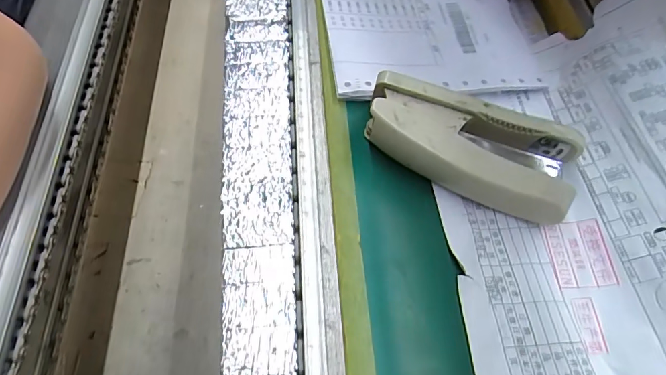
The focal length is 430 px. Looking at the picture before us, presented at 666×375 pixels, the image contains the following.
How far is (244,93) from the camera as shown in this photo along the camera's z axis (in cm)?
41.1

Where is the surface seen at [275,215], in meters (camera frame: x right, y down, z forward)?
(-0.046, 0.022, 0.347)

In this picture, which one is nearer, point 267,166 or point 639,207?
point 639,207

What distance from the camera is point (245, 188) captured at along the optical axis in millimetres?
359

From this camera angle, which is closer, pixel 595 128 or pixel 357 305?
pixel 357 305

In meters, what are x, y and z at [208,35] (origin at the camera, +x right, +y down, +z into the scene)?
(-0.132, -0.160, 0.457)

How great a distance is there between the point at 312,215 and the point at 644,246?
0.17m

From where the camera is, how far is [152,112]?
405mm

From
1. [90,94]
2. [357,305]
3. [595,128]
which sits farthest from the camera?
[90,94]

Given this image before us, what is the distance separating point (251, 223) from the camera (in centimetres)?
34.5

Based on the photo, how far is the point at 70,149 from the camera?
0.857 ft

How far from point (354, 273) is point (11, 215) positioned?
181 millimetres

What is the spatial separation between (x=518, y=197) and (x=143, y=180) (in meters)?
0.30

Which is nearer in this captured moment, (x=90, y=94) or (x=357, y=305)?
(x=357, y=305)

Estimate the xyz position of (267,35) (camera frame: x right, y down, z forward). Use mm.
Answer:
(-68, -160, 453)

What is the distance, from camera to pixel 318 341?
0.20 m

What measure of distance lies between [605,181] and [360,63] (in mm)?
157

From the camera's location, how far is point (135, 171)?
14.63 inches

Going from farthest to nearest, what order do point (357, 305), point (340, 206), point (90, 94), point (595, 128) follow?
point (90, 94)
point (595, 128)
point (340, 206)
point (357, 305)

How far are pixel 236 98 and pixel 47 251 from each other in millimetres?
223

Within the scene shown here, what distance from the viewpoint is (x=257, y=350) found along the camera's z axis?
0.30 metres

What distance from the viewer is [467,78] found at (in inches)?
10.92

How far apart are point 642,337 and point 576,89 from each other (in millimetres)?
151
